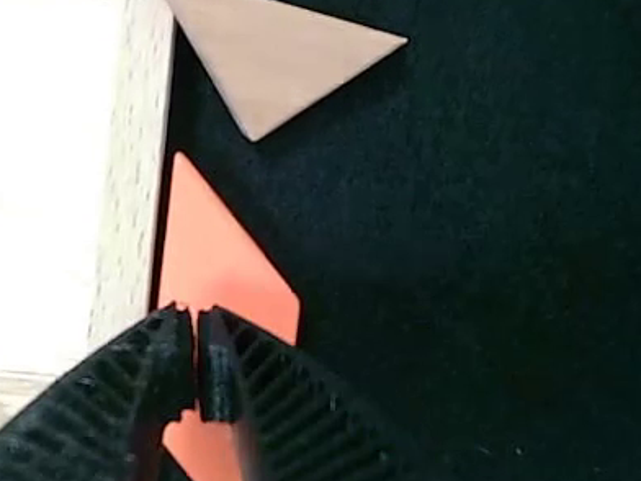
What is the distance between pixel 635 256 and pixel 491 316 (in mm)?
32

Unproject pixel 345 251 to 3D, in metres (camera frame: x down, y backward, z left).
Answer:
(0.002, -0.144, -0.005)

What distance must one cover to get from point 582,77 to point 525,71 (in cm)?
1.2

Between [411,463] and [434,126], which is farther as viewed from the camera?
[434,126]

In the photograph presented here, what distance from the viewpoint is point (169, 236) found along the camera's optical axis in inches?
5.50

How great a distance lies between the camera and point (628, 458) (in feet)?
0.493

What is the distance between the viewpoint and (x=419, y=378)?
0.146 meters

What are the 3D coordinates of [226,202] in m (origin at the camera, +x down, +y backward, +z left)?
(-0.007, -0.142, 0.018)

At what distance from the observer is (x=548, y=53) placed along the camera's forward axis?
150 millimetres

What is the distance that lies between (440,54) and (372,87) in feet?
0.050

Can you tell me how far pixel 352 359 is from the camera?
14.4 cm

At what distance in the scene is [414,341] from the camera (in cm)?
14.6

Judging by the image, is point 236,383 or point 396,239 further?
point 396,239

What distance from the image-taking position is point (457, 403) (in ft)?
0.480

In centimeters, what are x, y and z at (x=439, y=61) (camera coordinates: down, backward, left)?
(-3.5, -14.7, -2.3)

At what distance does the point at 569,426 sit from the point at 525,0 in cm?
8.5

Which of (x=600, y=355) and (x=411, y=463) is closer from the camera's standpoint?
(x=411, y=463)

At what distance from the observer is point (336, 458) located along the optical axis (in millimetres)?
96

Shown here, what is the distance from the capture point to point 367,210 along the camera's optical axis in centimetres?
14.5

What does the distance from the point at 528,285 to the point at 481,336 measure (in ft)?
0.045

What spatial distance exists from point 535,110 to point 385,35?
0.034m
